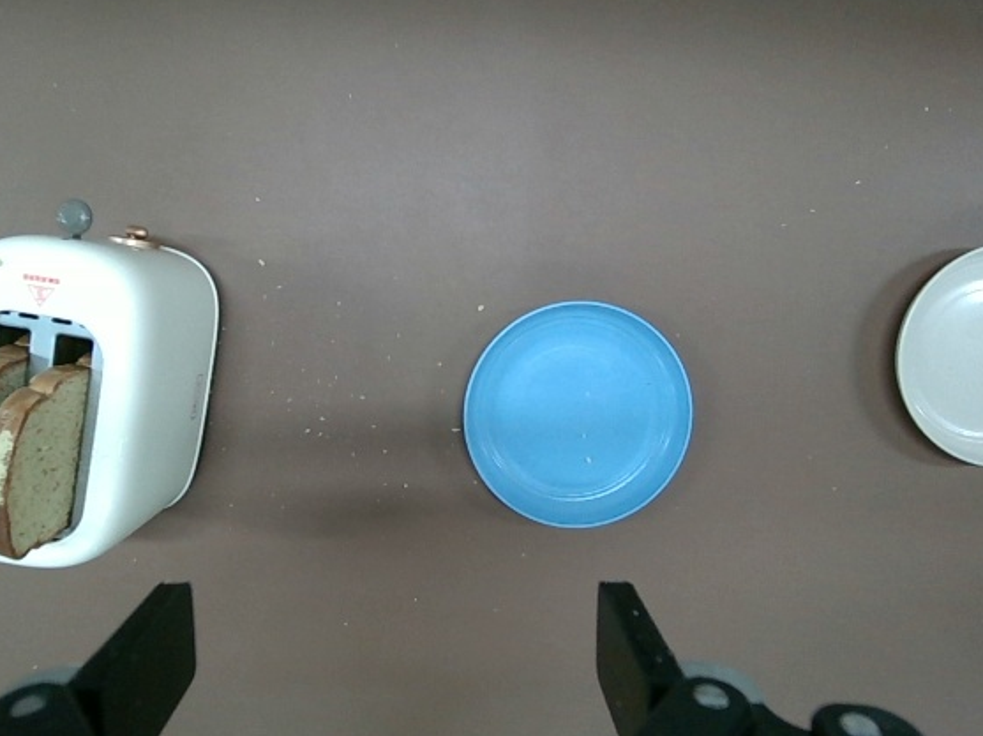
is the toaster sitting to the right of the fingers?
No
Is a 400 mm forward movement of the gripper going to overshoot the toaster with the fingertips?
Yes
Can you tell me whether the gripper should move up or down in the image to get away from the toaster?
down
